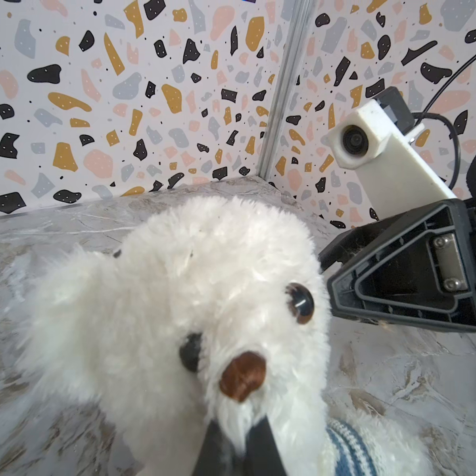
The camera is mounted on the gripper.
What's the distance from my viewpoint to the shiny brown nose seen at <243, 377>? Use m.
0.083 m.
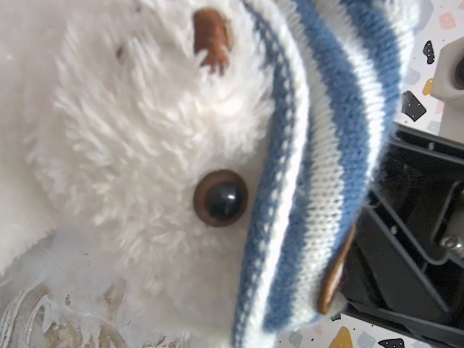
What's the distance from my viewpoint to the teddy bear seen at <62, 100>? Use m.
0.076 m.
